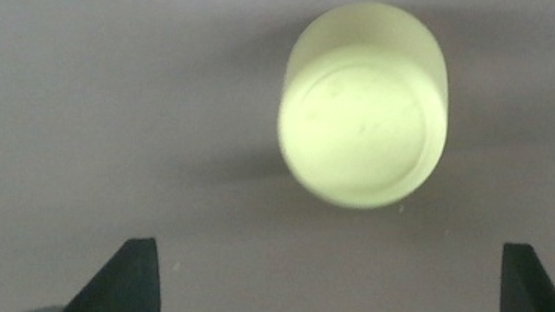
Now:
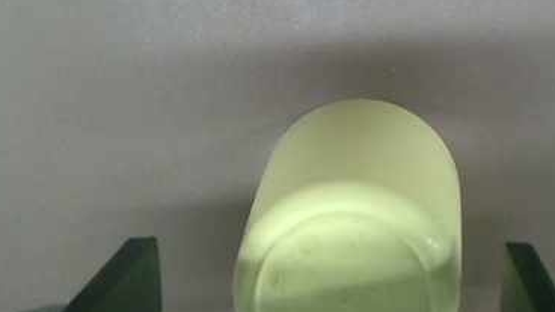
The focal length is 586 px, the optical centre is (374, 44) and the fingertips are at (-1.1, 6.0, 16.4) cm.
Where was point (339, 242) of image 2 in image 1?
[356, 87]
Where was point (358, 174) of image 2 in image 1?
[367, 41]
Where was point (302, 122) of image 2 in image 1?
[316, 21]
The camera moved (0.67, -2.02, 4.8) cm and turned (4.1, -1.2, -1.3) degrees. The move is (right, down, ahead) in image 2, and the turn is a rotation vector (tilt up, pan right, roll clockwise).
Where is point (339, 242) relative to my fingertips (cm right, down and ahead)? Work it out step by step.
Match in image 1: (356, 87)
Lens distortion: small
Without the rotation = (356, 87) rotated by (-4.1, 1.2, 1.3) degrees = (367, 129)
Shift in y = 129 - 242 = -113 px
Pixels from centre = 129 - 44 = 85 px
Depth = (focal length · move down - pixels from centre · move ahead) / shift = (586 · (-2.02) - 85 · 4.8) / (-113) = (-1183.72 - 408) / (-113) = -1591.72 / (-113) = 14.1 cm
Right of the camera = (x - centre x) · depth / focal length = (339 - 374) · 14.1 / 586 = -0.8 cm
Down from the camera = (y - centre y) · depth / focal length = (242 - 44) · 14.1 / 586 = 4.8 cm
From the fingertips = (right, down, depth) - fingertips = (-0.8, 4.8, 14.1) - (-1.1, 6.0, 16.4) = (0.3, -1.2, -2.3) cm
Would the fingertips close on that exact spot? maybe
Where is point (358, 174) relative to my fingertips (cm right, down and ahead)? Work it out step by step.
Match in image 1: (367, 41)
Lens distortion: small
Without the rotation = (367, 41) rotated by (-4.1, 1.2, 1.3) degrees = (379, 83)
Shift in y = 83 - 174 = -91 px
Pixels from centre = 83 - 44 = 39 px
Depth = (focal length · move down - pixels from centre · move ahead) / shift = (586 · (-2.02) - 39 · 4.8) / (-91) = (-1183.72 - 187.2) / (-91) = -1370.92 / (-91) = 15.1 cm
Right of the camera = (x - centre x) · depth / focal length = (358 - 374) · 15.1 / 586 = -0.4 cm
Down from the camera = (y - centre y) · depth / focal length = (174 - 44) · 15.1 / 586 = 3.3 cm
From the fingertips = (right, down, depth) - fingertips = (-0.4, 3.3, 15.1) - (-1.1, 6.0, 16.4) = (0.7, -2.7, -1.3) cm
Would the fingertips close on that exact spot? no
